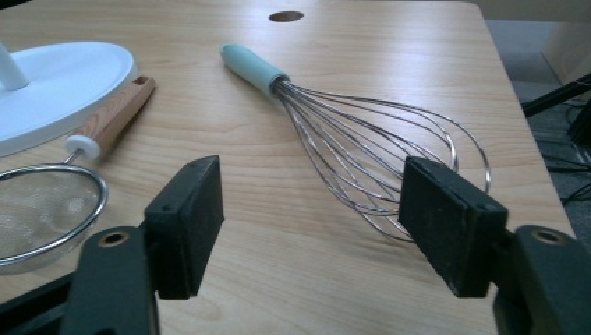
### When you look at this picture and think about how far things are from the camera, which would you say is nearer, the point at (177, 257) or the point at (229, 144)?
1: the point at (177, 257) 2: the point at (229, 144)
1

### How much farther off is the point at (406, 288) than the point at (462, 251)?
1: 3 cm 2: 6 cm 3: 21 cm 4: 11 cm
2

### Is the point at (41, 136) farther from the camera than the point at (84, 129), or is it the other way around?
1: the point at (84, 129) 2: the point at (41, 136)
2

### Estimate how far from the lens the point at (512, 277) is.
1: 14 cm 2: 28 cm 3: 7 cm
3

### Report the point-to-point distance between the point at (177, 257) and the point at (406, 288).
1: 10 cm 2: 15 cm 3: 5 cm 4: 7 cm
1

